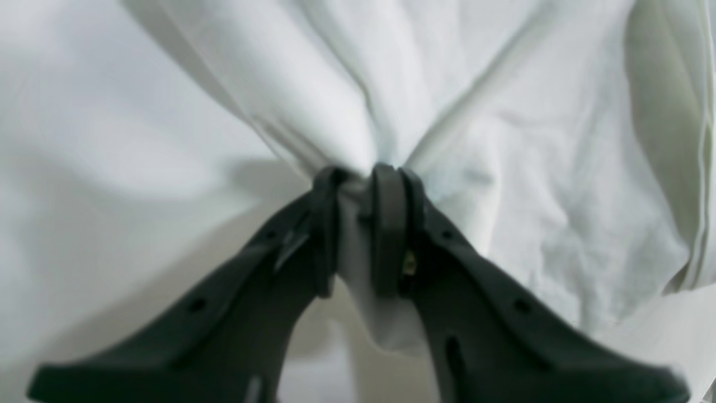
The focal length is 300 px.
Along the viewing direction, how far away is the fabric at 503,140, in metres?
0.121 m, roughly.
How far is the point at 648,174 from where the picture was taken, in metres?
It's about 0.137 m away.
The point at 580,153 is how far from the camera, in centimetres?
It's roughly 12.9 cm from the lens.
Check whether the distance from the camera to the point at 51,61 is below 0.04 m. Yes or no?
no
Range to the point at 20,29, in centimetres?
Close to 8.3 cm.
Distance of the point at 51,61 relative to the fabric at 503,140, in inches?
Best guess: 6.0 in.
